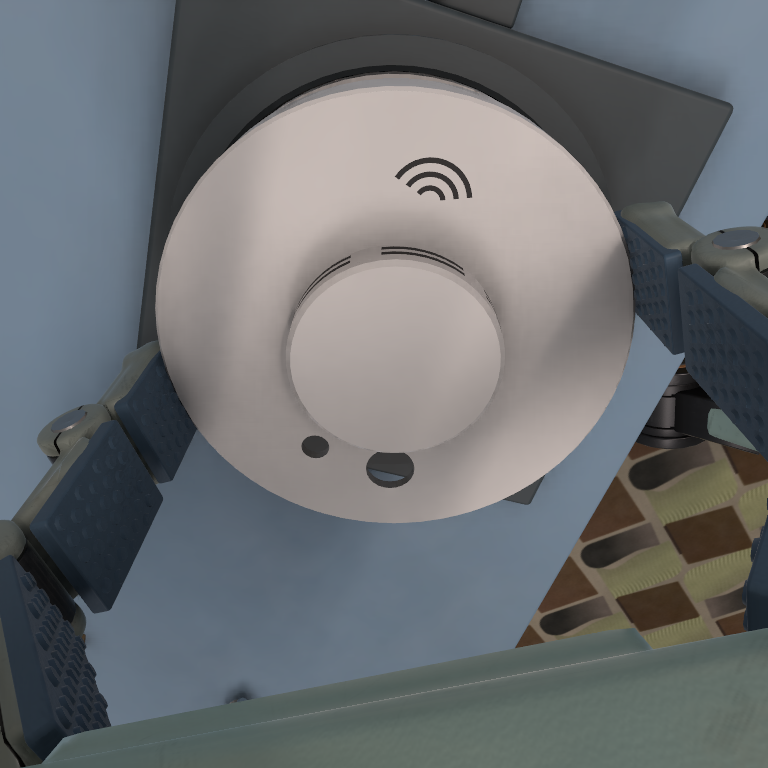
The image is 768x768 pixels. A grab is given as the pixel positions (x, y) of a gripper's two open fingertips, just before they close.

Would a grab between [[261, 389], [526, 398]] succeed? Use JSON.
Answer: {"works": false, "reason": "blocked"}

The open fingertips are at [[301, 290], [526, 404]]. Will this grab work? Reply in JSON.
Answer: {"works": false, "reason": "blocked"}

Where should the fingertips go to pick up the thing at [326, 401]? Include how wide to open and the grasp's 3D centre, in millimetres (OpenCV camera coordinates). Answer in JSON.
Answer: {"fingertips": [[325, 217], [455, 453]], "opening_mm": 73, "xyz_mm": [3, -9, 164]}

